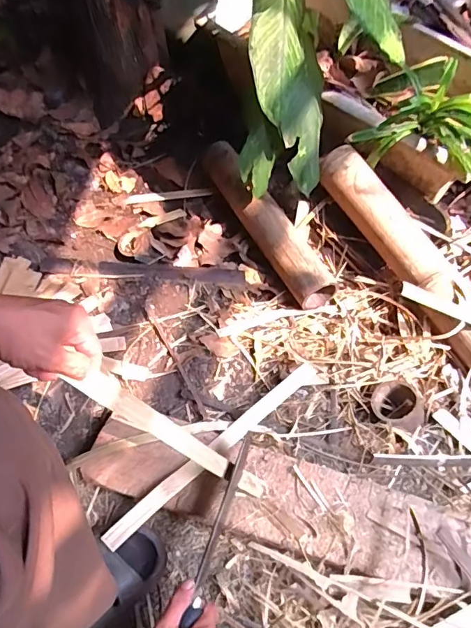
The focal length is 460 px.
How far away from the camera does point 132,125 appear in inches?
45.92

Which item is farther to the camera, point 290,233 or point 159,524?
point 290,233

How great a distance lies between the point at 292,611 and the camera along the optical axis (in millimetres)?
573

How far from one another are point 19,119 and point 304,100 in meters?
0.782

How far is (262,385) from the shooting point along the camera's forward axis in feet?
2.506

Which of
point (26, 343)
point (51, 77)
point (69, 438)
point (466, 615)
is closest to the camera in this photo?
point (26, 343)

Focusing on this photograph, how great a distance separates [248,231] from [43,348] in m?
0.610

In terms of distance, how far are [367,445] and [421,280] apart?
11.50 inches

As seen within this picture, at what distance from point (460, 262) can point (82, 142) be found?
0.893 metres

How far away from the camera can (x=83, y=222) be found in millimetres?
1009

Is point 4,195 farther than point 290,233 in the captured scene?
Yes

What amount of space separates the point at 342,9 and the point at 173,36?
39.0 cm

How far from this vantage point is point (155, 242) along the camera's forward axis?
92.5 centimetres

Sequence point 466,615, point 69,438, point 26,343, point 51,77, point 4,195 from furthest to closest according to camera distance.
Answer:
point 51,77
point 4,195
point 69,438
point 466,615
point 26,343

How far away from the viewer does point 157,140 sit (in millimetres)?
1168

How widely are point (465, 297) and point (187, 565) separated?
592mm

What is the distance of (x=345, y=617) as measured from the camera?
1.853ft

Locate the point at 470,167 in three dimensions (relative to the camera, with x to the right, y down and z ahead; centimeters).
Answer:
(38.0, -23.4, 77.7)

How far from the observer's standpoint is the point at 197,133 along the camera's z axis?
1.155 m

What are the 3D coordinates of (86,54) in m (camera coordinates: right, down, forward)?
(-0.377, -0.650, 1.223)

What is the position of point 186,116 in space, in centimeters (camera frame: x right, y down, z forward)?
(-11.7, -46.7, 114.8)

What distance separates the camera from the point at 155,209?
1015 millimetres

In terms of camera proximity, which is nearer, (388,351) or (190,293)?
(388,351)
